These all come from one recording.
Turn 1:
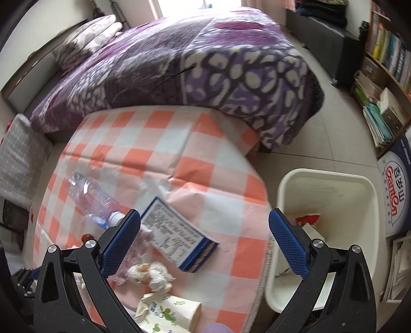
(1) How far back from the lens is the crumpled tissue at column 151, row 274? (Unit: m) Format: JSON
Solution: {"estimate_m": 0.155}
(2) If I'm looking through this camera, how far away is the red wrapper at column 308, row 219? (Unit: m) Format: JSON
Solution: {"estimate_m": 0.346}
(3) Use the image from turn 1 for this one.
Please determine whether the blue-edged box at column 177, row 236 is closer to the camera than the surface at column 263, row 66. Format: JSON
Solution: {"estimate": true}
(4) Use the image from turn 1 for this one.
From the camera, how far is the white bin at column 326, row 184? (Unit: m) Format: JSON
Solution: {"estimate_m": 0.219}
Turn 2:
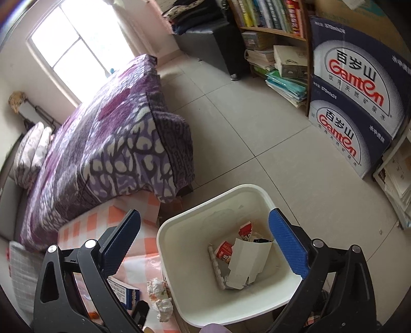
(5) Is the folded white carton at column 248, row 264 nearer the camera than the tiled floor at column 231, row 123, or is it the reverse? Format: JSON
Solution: {"estimate": "folded white carton"}
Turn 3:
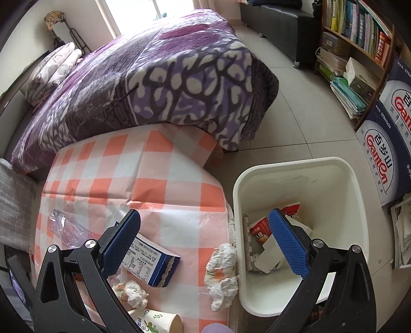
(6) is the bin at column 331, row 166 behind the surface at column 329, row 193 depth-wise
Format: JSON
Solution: {"estimate": false}
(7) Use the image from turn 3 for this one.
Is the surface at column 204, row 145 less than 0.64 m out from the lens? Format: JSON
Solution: {"estimate": true}
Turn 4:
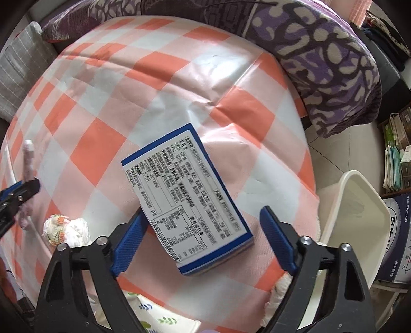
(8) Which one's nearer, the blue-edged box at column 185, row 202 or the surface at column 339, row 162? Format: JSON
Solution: {"estimate": "blue-edged box at column 185, row 202"}
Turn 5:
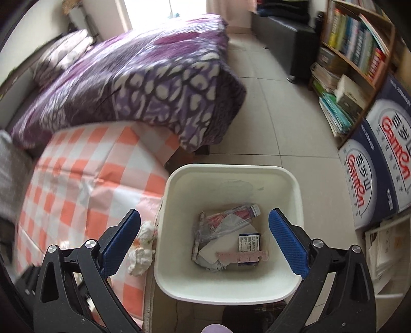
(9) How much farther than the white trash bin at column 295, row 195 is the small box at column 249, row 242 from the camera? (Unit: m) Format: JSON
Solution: {"estimate_m": 0.132}
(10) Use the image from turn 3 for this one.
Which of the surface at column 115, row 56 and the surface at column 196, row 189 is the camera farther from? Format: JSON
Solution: {"estimate": "surface at column 115, row 56"}
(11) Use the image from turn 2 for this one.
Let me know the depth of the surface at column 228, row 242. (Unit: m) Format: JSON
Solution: {"estimate_m": 0.424}
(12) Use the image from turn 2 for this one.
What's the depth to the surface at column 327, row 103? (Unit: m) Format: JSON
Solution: {"estimate_m": 0.402}
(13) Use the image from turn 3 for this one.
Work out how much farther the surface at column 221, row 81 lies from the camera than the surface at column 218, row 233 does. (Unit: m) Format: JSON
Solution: {"estimate_m": 0.068}
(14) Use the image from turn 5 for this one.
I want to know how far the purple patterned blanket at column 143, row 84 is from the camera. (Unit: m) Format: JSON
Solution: {"estimate_m": 0.325}
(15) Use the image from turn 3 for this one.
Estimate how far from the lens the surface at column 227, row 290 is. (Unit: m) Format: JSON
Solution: {"estimate_m": 0.136}
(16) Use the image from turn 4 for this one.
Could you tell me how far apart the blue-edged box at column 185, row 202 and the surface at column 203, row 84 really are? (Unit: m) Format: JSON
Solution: {"estimate_m": 0.112}
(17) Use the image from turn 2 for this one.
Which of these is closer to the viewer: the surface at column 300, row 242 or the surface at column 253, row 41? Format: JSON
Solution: {"estimate": "surface at column 300, row 242"}
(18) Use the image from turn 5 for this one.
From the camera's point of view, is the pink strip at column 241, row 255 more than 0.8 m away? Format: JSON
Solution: {"estimate": false}
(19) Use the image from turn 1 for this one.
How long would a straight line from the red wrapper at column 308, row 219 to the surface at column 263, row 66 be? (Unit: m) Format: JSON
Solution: {"estimate_m": 0.390}
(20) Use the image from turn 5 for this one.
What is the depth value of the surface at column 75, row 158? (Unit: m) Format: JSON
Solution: {"estimate_m": 0.308}
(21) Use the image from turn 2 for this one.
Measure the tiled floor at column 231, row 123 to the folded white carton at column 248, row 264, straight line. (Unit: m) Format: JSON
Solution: {"estimate_m": 0.603}
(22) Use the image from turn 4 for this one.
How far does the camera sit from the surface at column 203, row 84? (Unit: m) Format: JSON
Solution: {"estimate_m": 0.140}
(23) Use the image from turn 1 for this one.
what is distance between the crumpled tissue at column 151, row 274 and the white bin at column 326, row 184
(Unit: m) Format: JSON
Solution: {"estimate_m": 0.307}
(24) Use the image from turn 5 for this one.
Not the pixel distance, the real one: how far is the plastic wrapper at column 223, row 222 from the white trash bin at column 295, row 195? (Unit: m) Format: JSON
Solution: {"estimate_m": 0.232}
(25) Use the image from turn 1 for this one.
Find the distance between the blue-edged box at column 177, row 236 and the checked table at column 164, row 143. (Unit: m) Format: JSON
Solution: {"estimate_m": 0.167}
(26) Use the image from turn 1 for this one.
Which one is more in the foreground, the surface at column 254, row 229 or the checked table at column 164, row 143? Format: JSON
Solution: {"estimate": "surface at column 254, row 229"}
